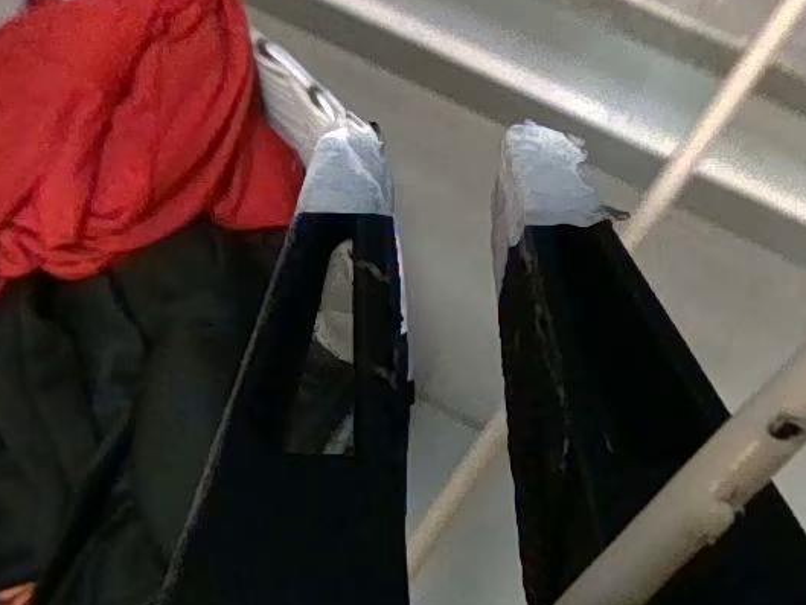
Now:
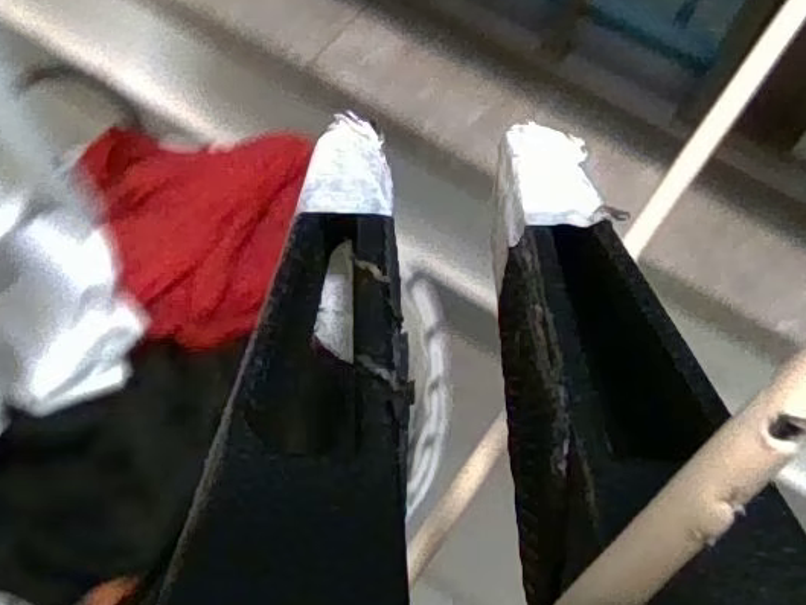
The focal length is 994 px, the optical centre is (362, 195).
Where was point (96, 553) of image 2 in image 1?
out of view
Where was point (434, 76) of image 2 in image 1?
out of view
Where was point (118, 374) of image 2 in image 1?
out of view
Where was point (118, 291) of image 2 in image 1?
out of view
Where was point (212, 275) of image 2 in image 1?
[63, 189]
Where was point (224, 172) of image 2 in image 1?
[68, 31]
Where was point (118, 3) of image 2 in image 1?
out of view
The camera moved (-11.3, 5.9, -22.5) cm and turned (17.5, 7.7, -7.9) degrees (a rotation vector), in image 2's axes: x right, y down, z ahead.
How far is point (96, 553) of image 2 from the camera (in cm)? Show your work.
Same point in image 1: out of view, so can't triangulate
Estimated depth ≈ 61.4 cm
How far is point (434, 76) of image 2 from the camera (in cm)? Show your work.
Same point in image 1: out of view, so can't triangulate
Estimated depth ≈ 90.8 cm
